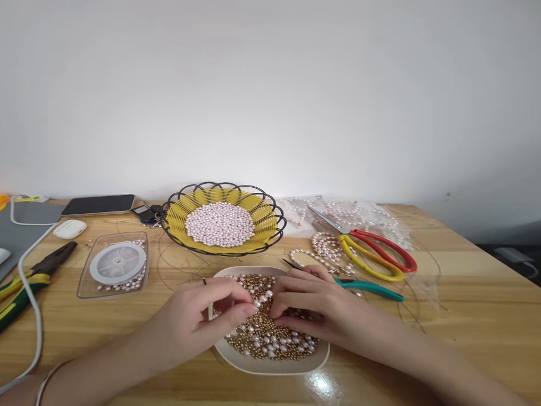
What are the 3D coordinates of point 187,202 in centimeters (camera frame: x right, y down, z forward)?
(-15.9, -0.2, 32.5)

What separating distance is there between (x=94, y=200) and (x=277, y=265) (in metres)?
0.672

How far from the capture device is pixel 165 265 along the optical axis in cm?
24.6

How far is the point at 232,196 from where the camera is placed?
1.253ft

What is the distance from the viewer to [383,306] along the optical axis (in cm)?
31.8

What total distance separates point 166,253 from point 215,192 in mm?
194

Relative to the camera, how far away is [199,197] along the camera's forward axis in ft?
1.157

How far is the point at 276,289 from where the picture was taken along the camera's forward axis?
0.805ft

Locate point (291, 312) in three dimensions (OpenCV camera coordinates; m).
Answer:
(0.024, 0.185, 0.251)

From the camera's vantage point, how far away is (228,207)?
14.53 inches

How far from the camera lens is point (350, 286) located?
0.311m

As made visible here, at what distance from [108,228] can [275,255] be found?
1.064ft

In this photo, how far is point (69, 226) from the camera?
8.47 inches

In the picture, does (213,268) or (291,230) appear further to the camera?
(291,230)

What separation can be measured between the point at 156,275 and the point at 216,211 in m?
0.187

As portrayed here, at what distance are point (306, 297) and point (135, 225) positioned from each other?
0.311 metres

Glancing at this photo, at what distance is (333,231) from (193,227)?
0.894 ft

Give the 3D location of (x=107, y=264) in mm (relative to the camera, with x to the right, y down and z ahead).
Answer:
(-242, 129, 203)

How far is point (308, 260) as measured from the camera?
34.2 cm
